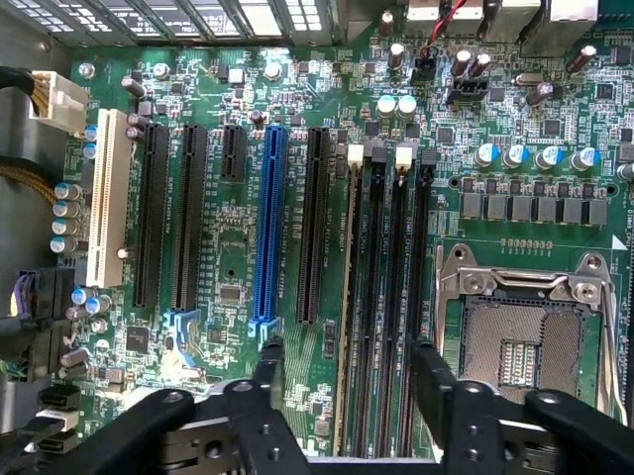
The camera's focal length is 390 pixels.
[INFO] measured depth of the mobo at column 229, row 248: 0.192m.
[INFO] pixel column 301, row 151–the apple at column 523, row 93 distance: Not in view.
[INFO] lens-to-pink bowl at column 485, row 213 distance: Not found.
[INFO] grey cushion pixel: Not found.
